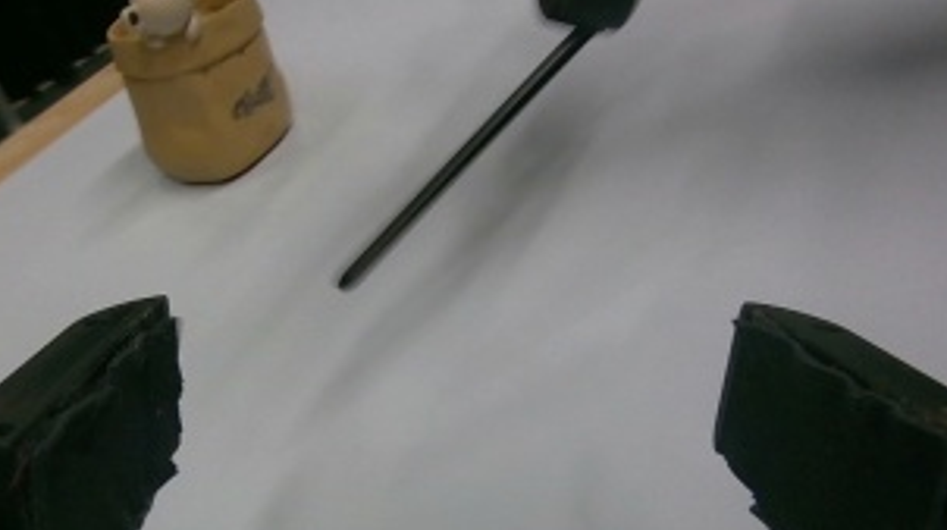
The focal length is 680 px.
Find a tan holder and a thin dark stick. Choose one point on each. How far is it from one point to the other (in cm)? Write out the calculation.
Tan holder: pixel (208, 92), depth: about 32.9 cm
Thin dark stick: pixel (581, 36), depth: about 21.2 cm
Offset across the image: about 14.8 cm
Depth offset = 32.9 - 21.2 = 11.7 cm
Distance = sqrt(offset across the image^2 + depth offset^2) = sqrt(14.8^2 + 11.7^2) = 18.9 cm
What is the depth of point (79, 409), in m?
0.073
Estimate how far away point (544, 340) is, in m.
0.238
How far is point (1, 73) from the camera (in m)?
1.904
